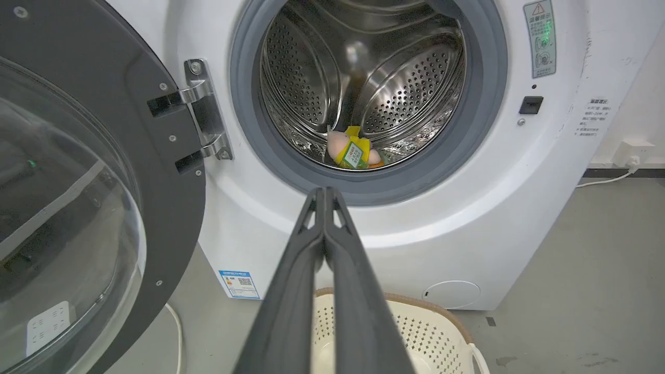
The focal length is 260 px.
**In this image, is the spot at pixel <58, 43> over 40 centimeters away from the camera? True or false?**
False

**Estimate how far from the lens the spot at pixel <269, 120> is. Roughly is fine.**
40 centimeters

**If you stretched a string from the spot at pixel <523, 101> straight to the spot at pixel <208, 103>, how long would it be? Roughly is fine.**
40 centimeters

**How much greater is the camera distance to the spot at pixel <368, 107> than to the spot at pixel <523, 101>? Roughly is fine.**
33 centimeters

